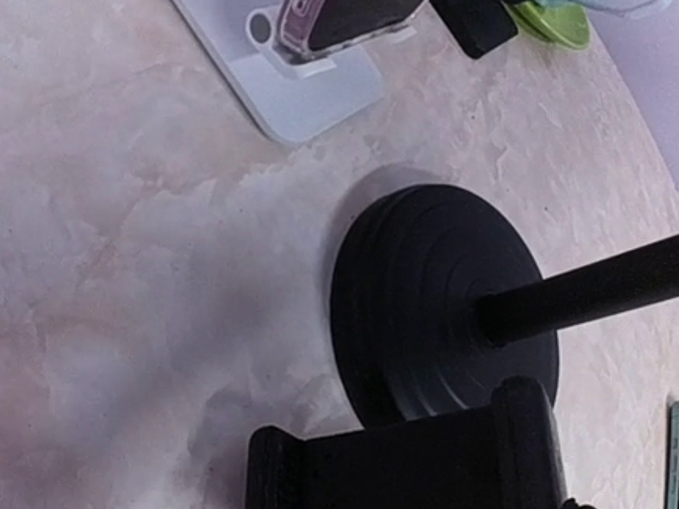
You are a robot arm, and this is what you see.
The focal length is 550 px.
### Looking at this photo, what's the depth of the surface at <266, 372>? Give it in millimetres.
152 mm

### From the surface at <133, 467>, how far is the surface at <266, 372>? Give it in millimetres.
47 mm

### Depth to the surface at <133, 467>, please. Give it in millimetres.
121 mm

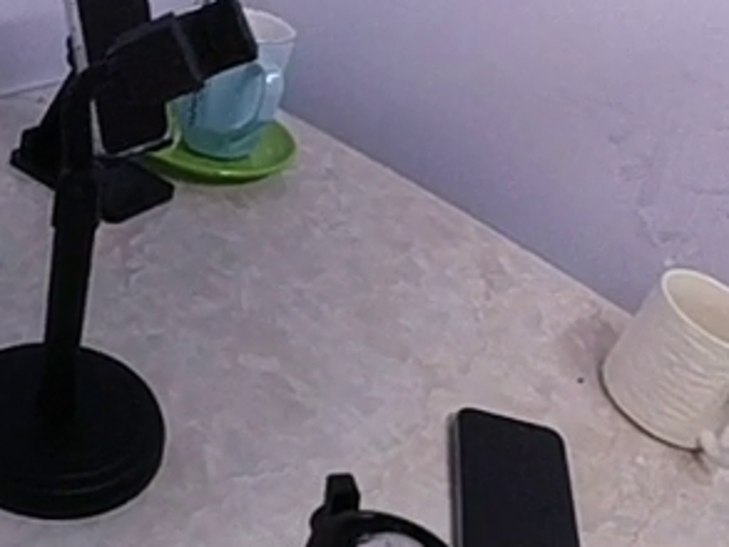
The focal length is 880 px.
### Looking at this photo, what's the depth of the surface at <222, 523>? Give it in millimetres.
402 mm

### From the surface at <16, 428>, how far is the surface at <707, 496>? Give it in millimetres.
427 mm

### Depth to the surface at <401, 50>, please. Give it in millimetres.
840 mm

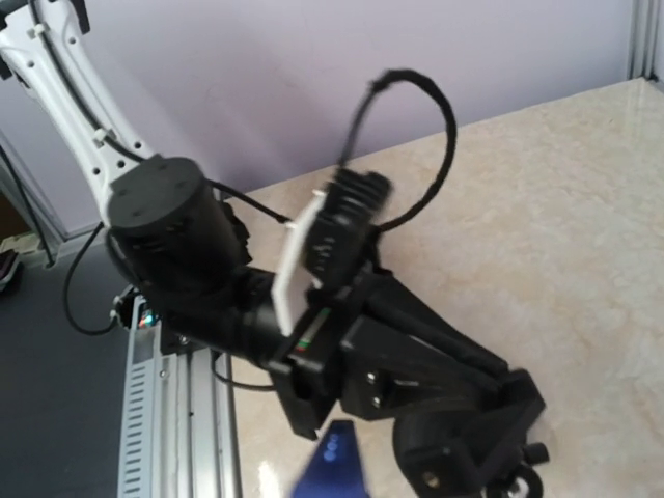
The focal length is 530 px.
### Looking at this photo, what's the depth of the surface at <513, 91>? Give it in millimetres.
813 mm

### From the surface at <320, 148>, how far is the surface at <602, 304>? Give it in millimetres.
485 mm

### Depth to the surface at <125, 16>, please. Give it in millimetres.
632 mm

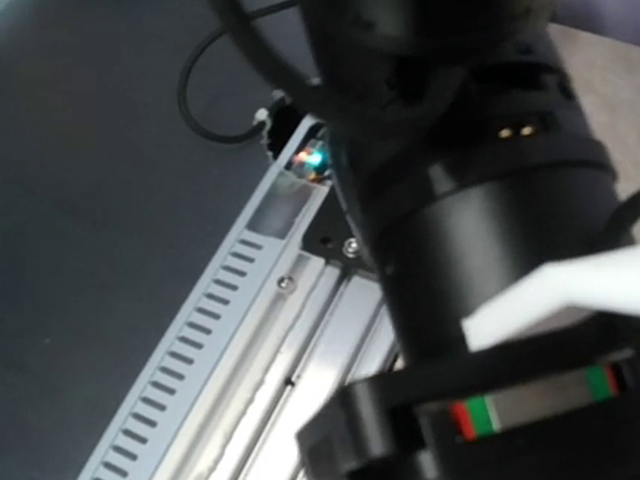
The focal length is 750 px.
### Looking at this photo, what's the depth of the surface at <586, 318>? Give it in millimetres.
125 mm

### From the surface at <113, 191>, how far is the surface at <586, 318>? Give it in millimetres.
442 mm

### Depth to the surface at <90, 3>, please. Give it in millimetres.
646 mm

